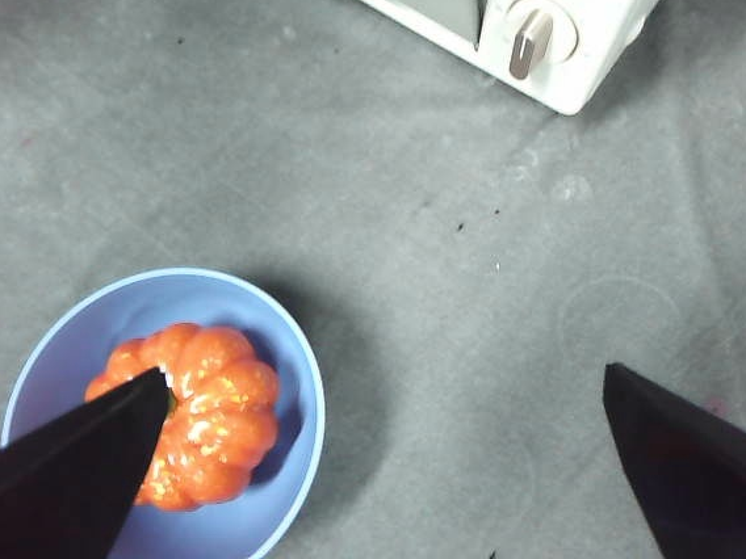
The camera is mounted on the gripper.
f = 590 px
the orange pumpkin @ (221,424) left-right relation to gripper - left
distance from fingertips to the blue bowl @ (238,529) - 18.3 cm
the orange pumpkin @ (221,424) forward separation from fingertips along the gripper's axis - 9.7 cm
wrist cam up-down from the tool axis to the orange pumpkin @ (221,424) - 8.7 cm down
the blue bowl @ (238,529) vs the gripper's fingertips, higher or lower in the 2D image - lower
